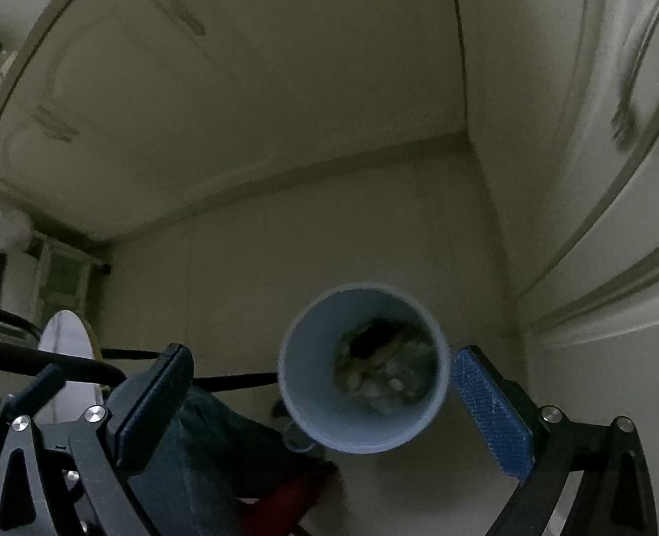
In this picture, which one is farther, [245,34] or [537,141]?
[245,34]

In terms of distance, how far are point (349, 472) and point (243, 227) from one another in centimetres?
71.6

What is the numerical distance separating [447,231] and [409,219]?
98 mm

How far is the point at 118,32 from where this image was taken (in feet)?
1.07

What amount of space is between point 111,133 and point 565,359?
100.1 centimetres

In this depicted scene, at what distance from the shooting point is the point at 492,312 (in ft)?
1.96

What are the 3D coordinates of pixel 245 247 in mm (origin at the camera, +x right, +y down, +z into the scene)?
(-238, -59, 857)

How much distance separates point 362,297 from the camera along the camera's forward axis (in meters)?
0.48

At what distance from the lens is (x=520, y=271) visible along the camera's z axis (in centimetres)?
51.2

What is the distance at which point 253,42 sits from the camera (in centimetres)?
42.4

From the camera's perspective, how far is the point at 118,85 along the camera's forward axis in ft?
1.44

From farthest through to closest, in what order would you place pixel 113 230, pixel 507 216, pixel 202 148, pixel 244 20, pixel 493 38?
pixel 113 230 → pixel 202 148 → pixel 507 216 → pixel 244 20 → pixel 493 38

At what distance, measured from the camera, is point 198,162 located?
725 millimetres

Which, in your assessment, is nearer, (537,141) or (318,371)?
(537,141)

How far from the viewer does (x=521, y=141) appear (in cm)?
37.2

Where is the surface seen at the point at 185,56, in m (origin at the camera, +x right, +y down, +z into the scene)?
(-0.259, -0.384, 0.422)

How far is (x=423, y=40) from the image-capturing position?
0.43m

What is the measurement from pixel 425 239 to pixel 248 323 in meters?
0.49

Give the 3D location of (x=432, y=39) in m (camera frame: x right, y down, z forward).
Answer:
(0.190, -0.411, 0.429)

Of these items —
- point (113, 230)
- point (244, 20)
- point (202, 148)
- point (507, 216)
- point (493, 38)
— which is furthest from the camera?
point (113, 230)

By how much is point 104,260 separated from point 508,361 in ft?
4.99

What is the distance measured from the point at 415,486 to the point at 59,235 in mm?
1559

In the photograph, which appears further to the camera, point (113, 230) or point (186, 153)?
point (113, 230)
